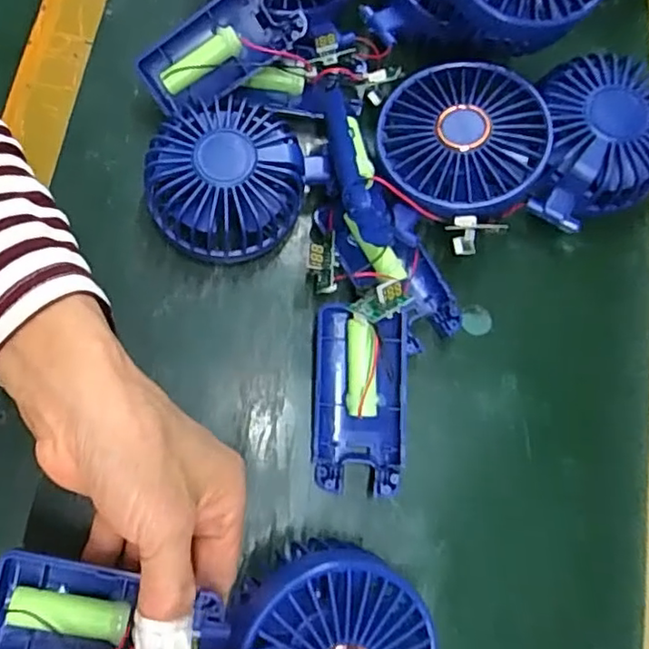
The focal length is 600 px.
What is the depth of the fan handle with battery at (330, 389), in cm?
30.1
